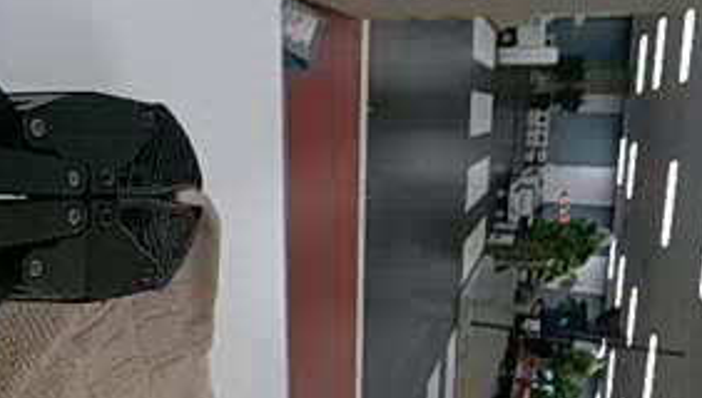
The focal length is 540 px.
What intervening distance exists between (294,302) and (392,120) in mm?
1583

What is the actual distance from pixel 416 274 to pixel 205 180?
14.019ft

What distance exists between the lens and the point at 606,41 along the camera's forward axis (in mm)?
13248

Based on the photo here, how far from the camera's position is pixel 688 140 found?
701.9cm

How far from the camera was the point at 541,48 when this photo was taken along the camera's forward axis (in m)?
8.544

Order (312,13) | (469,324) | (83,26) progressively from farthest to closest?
(469,324)
(312,13)
(83,26)

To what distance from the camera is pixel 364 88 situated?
3.133 metres

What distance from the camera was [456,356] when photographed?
21.600 feet

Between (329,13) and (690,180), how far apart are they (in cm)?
608.1

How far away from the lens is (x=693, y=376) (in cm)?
585.7

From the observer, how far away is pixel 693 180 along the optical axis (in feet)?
21.567

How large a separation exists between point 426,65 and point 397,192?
121.0 cm

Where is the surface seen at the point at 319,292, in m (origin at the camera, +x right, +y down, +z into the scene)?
(-0.157, 0.483, 2.815)

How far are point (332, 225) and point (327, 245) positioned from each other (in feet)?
0.371

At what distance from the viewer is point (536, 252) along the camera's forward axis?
8.708 meters

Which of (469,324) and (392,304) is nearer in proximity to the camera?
(392,304)

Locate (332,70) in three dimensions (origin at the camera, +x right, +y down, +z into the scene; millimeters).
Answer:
(-89, -639, 2692)

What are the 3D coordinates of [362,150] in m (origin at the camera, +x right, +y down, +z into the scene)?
(0.071, -0.288, 3.195)

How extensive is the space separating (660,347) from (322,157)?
7.116 meters

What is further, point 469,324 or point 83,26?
point 469,324

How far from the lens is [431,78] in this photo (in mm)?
4573

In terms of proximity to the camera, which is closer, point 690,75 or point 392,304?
point 392,304

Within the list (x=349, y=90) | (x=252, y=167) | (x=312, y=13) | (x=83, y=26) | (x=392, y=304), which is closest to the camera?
(x=83, y=26)
